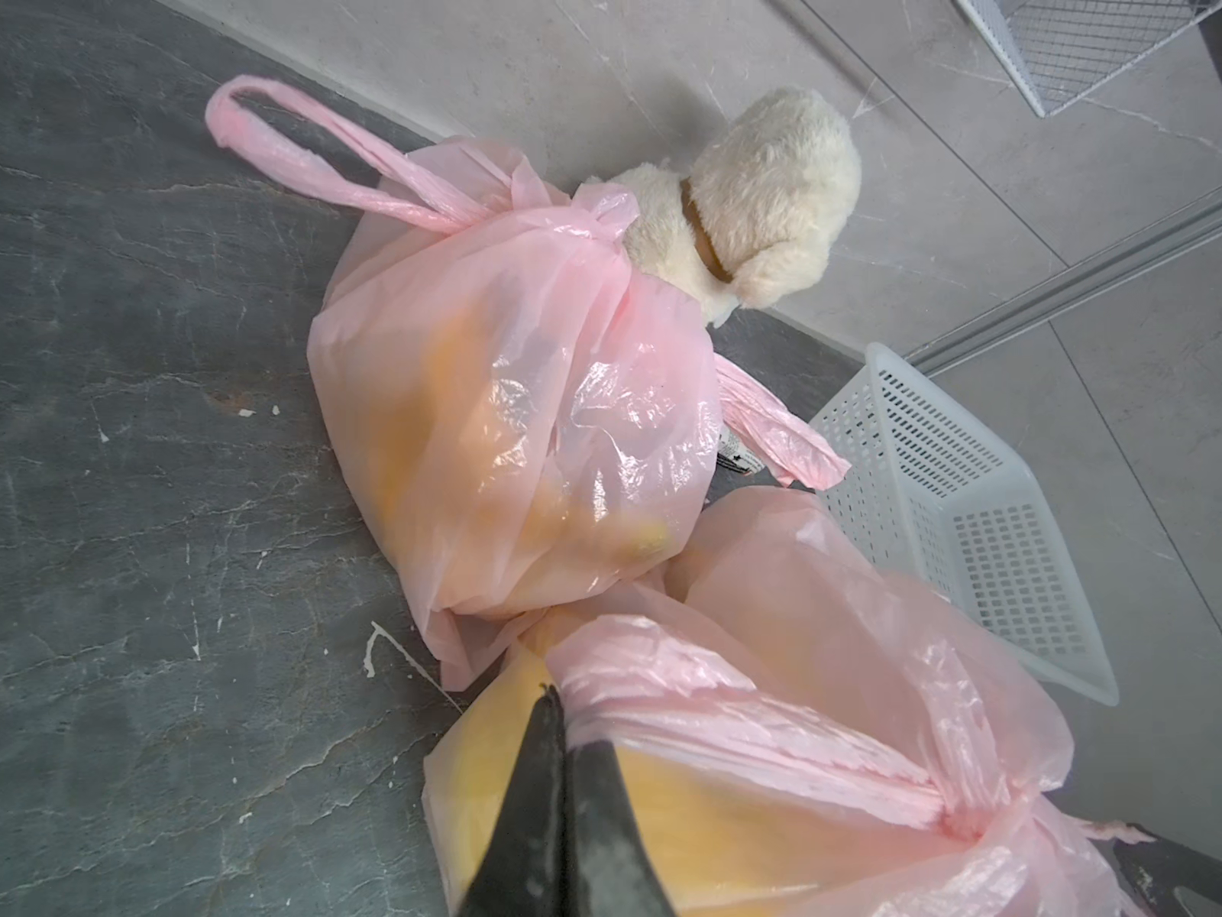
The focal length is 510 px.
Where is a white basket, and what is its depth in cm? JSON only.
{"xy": [940, 507], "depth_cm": 67.9}
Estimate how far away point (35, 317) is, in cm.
24.6
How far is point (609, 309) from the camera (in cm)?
22.6
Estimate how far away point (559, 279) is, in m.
0.220
